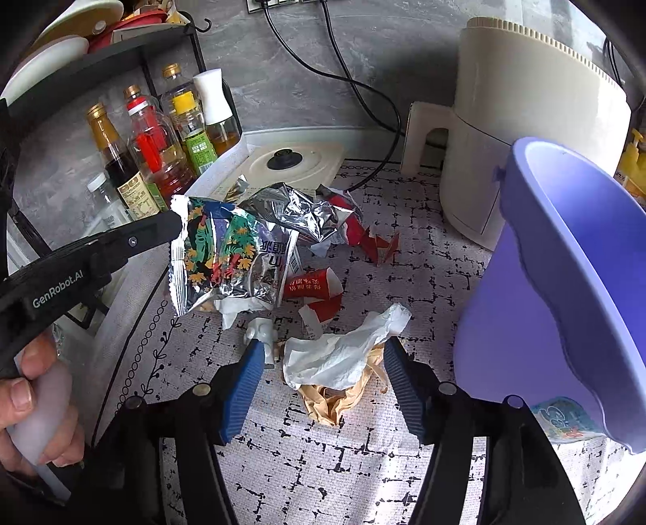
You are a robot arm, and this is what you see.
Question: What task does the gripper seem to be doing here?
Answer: Clearing rubbish off a counter

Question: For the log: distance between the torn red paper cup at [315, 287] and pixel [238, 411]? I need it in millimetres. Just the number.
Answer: 148

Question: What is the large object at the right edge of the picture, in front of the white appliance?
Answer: It is a purple plastic bin.

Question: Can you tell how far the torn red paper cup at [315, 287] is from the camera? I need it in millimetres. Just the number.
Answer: 219

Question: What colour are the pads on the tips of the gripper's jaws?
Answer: The pads on the jaw tips are blue.

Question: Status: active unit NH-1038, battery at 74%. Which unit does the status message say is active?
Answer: The active unit is NH-1038.

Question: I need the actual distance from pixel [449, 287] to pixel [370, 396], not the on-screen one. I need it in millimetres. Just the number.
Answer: 132

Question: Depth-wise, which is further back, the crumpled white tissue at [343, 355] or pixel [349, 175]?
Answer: pixel [349, 175]

